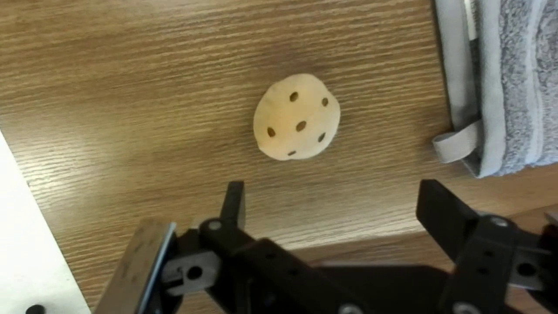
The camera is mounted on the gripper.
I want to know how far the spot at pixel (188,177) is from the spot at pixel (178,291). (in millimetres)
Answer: About 123 millimeters.
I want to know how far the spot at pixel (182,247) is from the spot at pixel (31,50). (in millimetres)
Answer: About 170 millimeters.
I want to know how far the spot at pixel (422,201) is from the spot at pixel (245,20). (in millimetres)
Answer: About 141 millimeters.
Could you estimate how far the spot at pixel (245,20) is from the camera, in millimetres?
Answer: The spot at pixel (245,20) sits about 191 millimeters away.
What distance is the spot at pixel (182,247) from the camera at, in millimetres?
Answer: I'd estimate 112 millimeters.
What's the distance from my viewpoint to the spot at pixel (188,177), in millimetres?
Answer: Maybe 226 millimeters.
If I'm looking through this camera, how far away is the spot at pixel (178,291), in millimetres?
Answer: Roughly 111 millimeters from the viewpoint.
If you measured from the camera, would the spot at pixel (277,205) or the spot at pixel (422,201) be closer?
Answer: The spot at pixel (422,201) is closest.
